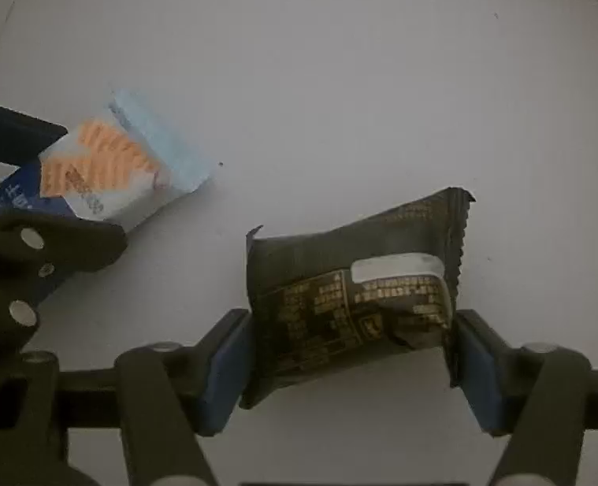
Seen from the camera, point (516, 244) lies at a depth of 18.5 cm.
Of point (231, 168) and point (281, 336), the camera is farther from point (231, 168).
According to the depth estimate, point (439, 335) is 12.2 cm from the camera.
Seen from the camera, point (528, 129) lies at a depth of 19.5 cm.
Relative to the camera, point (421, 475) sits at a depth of 17.0 cm.
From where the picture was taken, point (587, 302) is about 17.6 cm away.
